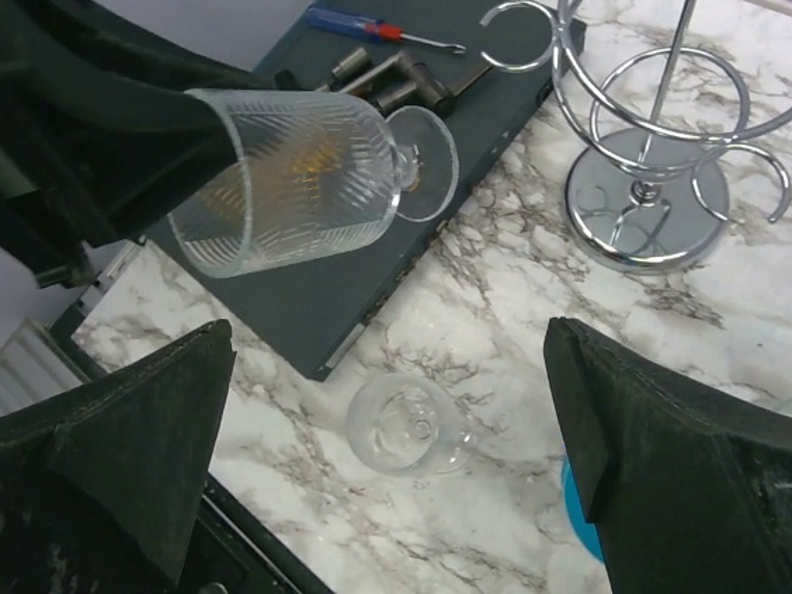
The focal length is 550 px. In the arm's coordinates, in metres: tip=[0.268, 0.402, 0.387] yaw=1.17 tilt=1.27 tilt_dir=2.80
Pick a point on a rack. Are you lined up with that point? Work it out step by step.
Rack: at (648, 194)
Where the gripper would land if it went straight down: (493, 439)
Error right in the picture ~ 0.155 m
Error up in the picture ~ 0.204 m
Picture right, in the arm's axes = (cos(yaw), sin(yaw)) = (cos(1.17), sin(1.17)) = (0.390, 0.921)
Picture up, in the arm's axes = (-sin(yaw), cos(yaw)) = (-0.921, 0.390)
Move = error right * picture right + error up * picture up = 0.155 * (0.390, 0.921) + 0.204 * (-0.921, 0.390) = (-0.127, 0.222) m
Goal = tip + move = (0.268, 0.402) + (-0.127, 0.222) = (0.141, 0.624) m
Distance to move = sqrt((-0.127)**2 + 0.222**2) = 0.256 m
Lined up (within 0.02 m)? 0.256 >= 0.02, so no
